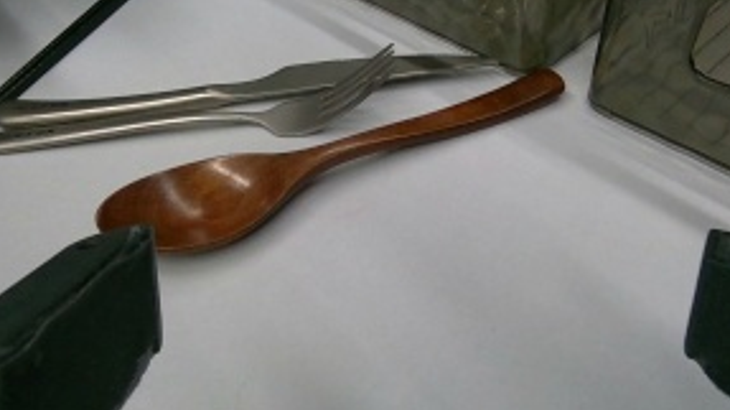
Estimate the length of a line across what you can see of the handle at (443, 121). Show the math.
Actual span ≈ 10.5 cm
Edge pixels: (314, 165), (560, 82)
Apparent span = √((560 - 314)² + (165 - 82)²) = 260 px
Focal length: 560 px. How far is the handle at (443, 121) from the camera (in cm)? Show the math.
Distance from the camera = focal length × actual span / apparent span = 560 × 10.5 / 260 = 22.6 cm
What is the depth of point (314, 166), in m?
0.201
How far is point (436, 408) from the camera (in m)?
0.147
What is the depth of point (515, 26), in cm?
22.3
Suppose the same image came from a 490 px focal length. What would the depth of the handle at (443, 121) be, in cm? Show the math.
Distance from the camera = focal length × actual span / apparent span = 490 × 10.5 / 260 = 19.8 cm
